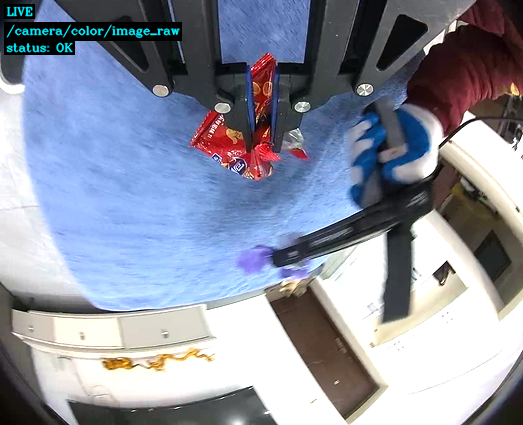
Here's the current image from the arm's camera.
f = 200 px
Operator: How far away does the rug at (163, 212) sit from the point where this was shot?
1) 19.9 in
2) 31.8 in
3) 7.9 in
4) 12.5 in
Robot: 3
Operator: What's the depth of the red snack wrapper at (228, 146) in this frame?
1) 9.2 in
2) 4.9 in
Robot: 2
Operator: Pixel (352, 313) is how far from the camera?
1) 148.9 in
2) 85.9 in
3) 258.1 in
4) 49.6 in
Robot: 2
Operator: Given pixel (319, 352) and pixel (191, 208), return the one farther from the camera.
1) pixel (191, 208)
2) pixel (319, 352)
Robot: 2
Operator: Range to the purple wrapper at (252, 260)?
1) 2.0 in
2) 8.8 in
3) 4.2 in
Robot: 2
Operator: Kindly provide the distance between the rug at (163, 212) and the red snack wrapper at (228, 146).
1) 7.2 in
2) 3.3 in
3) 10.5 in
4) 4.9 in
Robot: 4
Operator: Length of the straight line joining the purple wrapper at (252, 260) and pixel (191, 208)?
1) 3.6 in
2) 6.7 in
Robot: 1
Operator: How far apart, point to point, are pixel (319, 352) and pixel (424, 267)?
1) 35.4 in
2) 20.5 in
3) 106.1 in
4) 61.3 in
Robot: 4
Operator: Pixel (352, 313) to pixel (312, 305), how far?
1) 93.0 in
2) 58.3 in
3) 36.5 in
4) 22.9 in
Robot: 4
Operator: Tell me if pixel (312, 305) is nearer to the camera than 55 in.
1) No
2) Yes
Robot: 1
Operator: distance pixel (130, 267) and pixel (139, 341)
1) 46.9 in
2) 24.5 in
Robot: 1
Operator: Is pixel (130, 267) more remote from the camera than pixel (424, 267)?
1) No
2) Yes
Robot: 1
